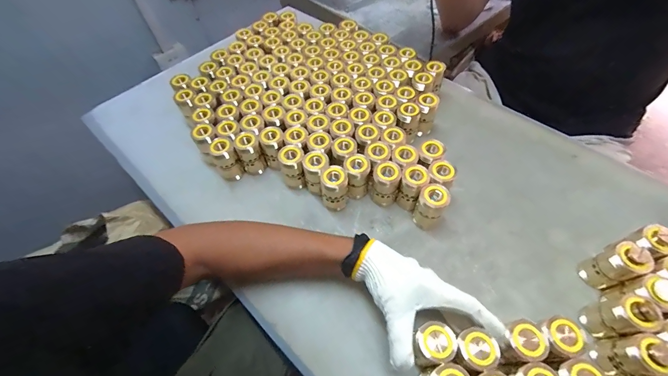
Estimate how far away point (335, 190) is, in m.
0.45
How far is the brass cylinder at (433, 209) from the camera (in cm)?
44.9
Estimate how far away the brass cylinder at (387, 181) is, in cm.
47.6
